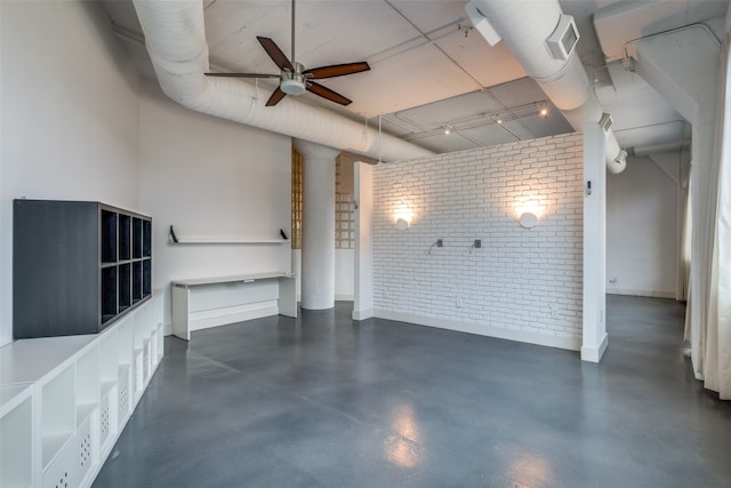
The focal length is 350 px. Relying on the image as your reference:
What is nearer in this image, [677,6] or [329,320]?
[677,6]

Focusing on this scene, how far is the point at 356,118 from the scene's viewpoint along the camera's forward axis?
6.95 meters

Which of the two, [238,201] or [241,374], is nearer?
[241,374]

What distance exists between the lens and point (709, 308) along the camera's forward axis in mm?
3109

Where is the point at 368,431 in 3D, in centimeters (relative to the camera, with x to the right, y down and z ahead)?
(2, 137, 256)

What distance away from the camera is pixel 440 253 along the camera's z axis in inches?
225

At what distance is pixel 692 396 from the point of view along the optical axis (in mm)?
3168

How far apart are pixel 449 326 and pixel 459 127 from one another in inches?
165

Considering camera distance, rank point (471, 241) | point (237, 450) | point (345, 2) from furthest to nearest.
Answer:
point (471, 241) → point (345, 2) → point (237, 450)

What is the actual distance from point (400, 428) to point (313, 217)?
5206 millimetres

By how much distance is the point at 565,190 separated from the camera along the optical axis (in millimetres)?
4551

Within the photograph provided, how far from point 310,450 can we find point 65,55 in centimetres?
346

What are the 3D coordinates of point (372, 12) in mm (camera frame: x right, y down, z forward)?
(77, -2391, 3613)

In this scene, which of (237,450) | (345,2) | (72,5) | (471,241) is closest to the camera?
(237,450)

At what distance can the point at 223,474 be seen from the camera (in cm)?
209

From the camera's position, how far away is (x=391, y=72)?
16.0 feet

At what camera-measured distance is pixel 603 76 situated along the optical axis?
4930 millimetres

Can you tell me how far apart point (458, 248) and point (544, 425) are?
315 centimetres

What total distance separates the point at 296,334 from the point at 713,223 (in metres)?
4.97

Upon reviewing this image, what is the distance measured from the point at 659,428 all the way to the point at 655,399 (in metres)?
0.61

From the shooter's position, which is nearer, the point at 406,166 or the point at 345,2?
the point at 345,2

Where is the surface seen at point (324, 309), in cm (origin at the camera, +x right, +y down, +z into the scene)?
(-84, 134, 723)

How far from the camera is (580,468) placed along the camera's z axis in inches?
84.5
